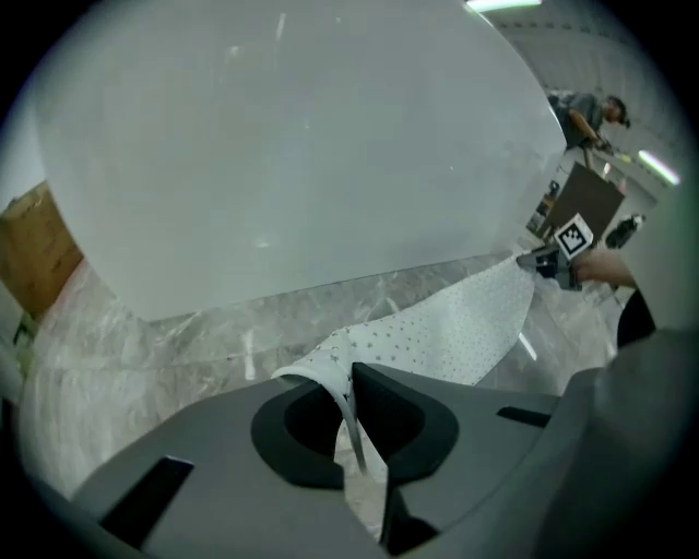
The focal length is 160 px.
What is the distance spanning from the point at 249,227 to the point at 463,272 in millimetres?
504

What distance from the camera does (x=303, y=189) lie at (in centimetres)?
20.1

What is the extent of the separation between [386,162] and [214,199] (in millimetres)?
237

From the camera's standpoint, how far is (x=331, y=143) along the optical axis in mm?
168

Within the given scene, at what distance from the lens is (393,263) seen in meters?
0.385

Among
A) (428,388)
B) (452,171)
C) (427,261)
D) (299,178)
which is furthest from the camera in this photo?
(427,261)

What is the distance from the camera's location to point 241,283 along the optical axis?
0.899 feet

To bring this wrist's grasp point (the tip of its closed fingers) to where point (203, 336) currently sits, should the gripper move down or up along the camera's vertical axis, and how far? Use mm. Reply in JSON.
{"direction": "down", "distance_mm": 51}

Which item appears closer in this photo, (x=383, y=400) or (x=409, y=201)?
(x=383, y=400)

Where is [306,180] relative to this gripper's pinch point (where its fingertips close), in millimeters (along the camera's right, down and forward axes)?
(-62, -185, 84)

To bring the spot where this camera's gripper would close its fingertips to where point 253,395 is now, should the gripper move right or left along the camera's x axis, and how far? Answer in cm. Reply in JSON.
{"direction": "left", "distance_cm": 5.2}

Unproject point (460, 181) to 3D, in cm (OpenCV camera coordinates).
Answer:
(22.3, -19.8, 26.2)

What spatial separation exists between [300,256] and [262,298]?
12.4 cm

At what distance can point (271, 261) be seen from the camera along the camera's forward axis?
0.266 meters

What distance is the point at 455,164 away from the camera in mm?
231

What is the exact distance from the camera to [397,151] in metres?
0.195

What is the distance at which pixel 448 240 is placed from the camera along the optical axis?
39.3 cm

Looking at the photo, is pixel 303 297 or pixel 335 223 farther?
pixel 303 297

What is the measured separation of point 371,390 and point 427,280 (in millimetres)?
347

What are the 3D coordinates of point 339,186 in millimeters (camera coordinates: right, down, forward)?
(-12, -134, 213)

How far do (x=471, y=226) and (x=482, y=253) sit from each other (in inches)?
6.81

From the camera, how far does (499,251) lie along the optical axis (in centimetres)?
51.4

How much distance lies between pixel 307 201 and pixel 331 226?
5.8 centimetres

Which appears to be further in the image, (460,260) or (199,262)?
(460,260)

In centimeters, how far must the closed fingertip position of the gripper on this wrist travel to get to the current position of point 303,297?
23.5

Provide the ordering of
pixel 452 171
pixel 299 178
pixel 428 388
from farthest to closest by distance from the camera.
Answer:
1. pixel 452 171
2. pixel 299 178
3. pixel 428 388

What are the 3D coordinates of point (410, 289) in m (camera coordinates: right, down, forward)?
(0.137, 0.019, 0.351)
